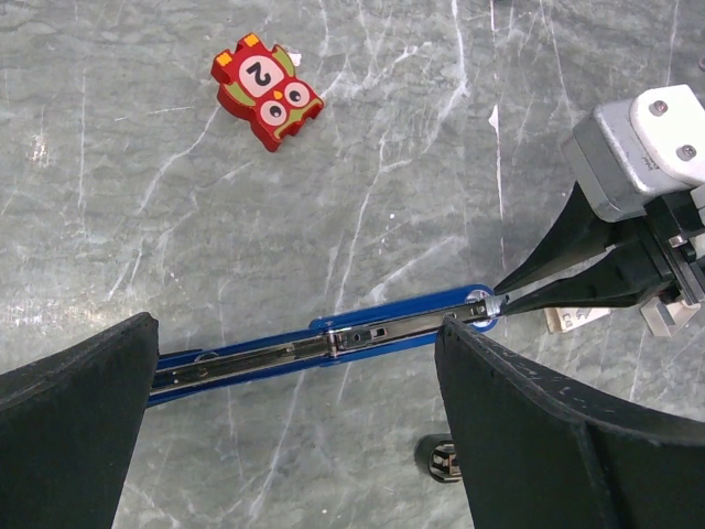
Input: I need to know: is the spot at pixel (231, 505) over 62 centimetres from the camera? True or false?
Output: False.
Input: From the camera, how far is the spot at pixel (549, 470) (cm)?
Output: ~8.0 centimetres.
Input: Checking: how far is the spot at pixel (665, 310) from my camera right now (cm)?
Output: ~45.1 centimetres.
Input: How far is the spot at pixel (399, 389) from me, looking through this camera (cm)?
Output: ~34.3 centimetres.
